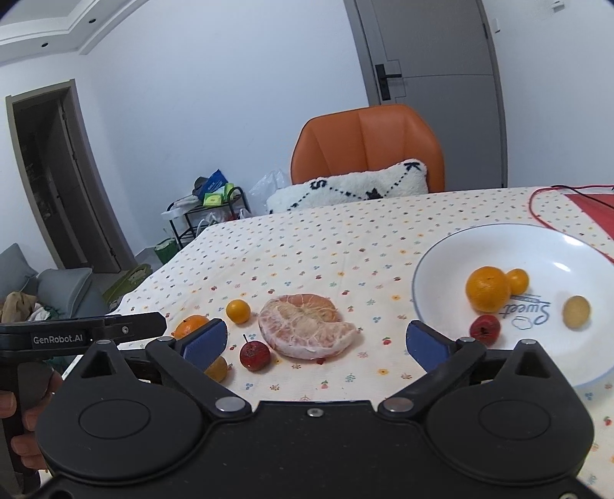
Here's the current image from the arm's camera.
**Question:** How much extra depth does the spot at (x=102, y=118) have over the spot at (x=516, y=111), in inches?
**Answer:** about 28.9 inches

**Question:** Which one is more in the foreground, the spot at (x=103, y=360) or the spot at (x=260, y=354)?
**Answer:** the spot at (x=103, y=360)

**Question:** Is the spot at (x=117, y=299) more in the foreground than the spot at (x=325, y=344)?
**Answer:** no

